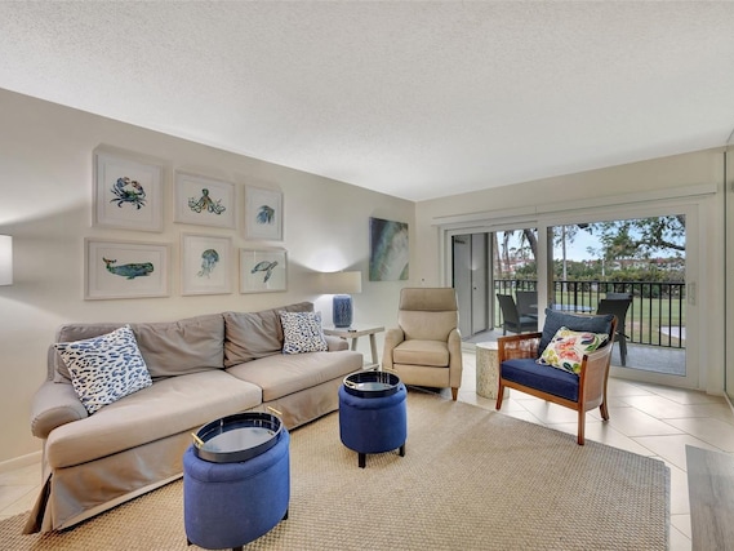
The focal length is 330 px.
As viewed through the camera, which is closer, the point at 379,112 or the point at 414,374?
the point at 379,112

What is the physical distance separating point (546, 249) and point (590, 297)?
2.42 ft

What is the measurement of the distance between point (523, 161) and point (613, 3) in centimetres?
211

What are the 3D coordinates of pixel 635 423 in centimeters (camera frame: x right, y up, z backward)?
(211, -117, -257)

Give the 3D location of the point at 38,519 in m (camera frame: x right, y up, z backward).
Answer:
(-1.55, -1.15, -1.55)

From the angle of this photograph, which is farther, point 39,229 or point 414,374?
point 414,374

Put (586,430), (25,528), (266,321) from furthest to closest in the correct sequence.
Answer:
(266,321) > (586,430) > (25,528)

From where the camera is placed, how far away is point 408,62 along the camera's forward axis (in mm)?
1853

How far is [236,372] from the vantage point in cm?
257

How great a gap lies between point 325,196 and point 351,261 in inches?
34.8

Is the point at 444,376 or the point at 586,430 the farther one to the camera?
the point at 444,376

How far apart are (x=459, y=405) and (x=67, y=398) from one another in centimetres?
277

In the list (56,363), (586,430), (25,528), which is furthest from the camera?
(586,430)

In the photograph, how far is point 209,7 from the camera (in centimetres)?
147

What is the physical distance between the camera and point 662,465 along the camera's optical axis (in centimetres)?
202

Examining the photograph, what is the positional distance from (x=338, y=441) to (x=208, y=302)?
5.49ft

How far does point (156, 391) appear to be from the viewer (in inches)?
83.0

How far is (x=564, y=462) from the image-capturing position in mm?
2067

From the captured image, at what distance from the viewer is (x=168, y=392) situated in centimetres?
209

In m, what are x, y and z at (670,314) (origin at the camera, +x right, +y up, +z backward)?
(3.17, -0.41, -3.42)

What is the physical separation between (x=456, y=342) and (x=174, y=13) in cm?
303

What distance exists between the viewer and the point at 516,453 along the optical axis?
2182 mm

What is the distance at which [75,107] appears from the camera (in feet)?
7.55
